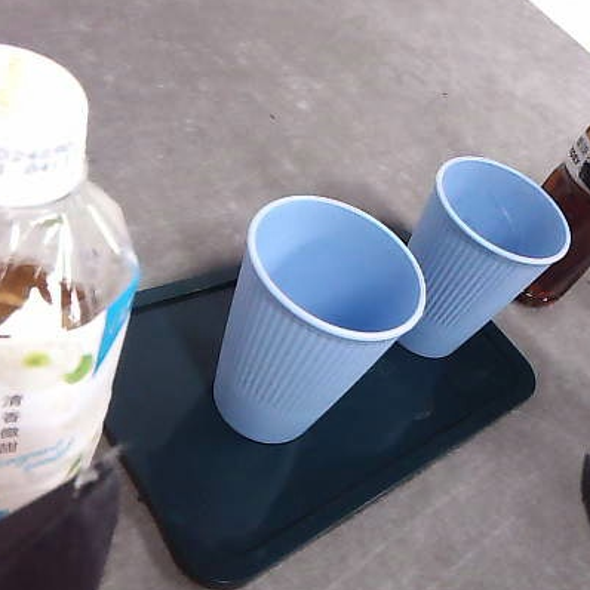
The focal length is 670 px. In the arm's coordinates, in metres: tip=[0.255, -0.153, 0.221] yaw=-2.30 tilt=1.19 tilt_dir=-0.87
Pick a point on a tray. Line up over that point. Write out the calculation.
Tray: pixel (312, 509)
Going straight down, the gripper lands: below the picture
Gap right in the picture ≈ 0.042 m
Gap up in the picture ≈ 0.106 m
Picture right, in the arm's axes = (cos(yaw), sin(yaw)) = (cos(-2.30), sin(-2.30)) = (-0.666, -0.746)
Picture up, in the arm's axes = (-sin(yaw), cos(yaw)) = (0.746, -0.666)
Move = gap right × picture right + gap up × picture up = 0.042 × (-0.666, -0.746) + 0.106 × (0.746, -0.666) = (0.051, -0.102) m
Target = tip + move = (0.255, -0.153) + (0.051, -0.102) = (0.306, -0.255) m
Distance to move = √(0.051² + (-0.102)²) = 0.114 m
Already lined up (within 0.02 m)? 0.114 ≥ 0.02, so no
